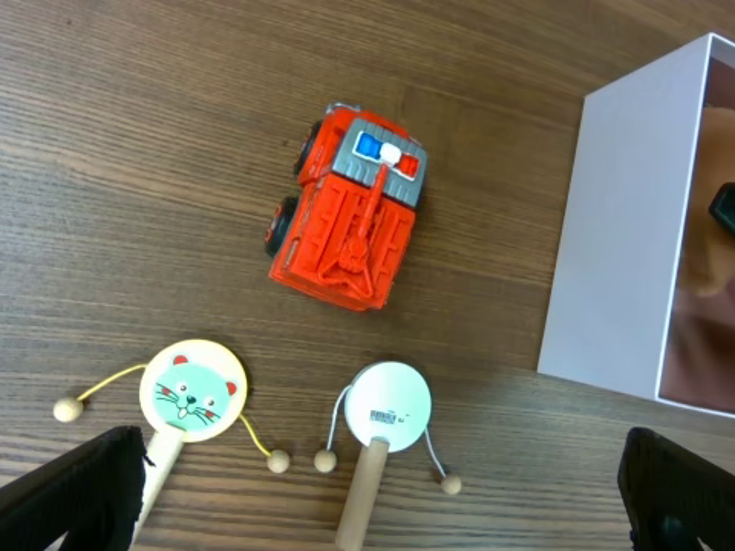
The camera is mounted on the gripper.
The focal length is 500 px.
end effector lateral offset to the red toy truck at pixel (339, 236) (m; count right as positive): -0.02
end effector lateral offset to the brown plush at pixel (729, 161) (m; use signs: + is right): 0.19
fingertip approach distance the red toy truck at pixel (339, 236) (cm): 12
